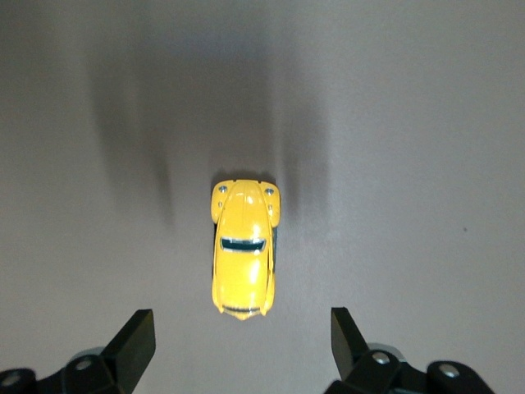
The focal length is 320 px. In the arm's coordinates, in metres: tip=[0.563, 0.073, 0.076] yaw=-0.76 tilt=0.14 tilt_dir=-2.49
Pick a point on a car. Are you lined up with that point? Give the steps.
Car: at (244, 254)
Going straight down, the gripper lands at: (247, 278)
Offset right in the picture: about -0.002 m
Offset up in the picture: about 0.016 m
Picture right, in the arm's axes = (cos(yaw), sin(yaw)) = (cos(-0.76), sin(-0.76)) = (0.725, -0.689)
Picture up, in the arm's axes = (-sin(yaw), cos(yaw)) = (0.689, 0.725)
Move = offset right * picture right + offset up * picture up = -0.002 * (0.725, -0.689) + 0.016 * (0.689, 0.725) = (0.010, 0.013) m
Goal = tip + move = (0.563, 0.073) + (0.010, 0.013) = (0.573, 0.086) m
Length of the move = sqrt(0.010^2 + 0.013^2) = 0.016 m
Lined up (within 0.02 m)? 0.016 < 0.02, so yes
